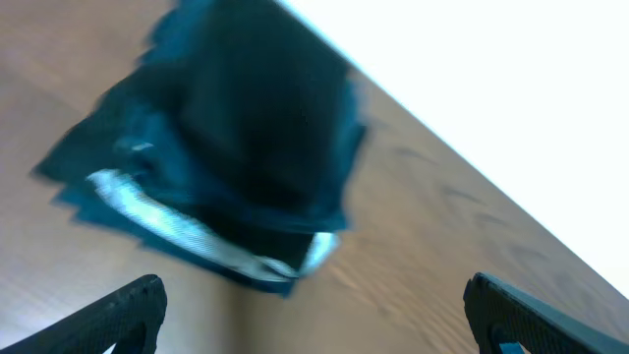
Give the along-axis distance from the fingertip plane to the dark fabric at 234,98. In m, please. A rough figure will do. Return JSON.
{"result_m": 0.23}
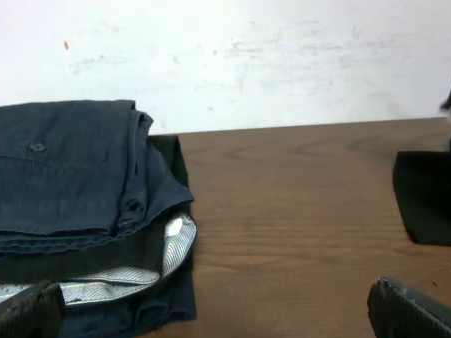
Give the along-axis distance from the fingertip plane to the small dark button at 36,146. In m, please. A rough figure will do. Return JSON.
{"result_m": 0.23}
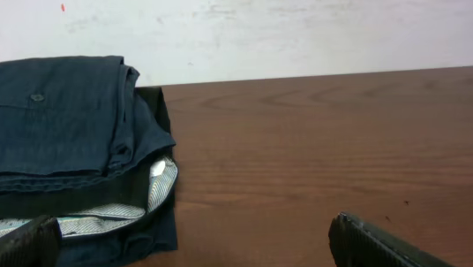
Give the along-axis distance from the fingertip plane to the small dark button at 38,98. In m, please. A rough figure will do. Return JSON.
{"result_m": 0.23}
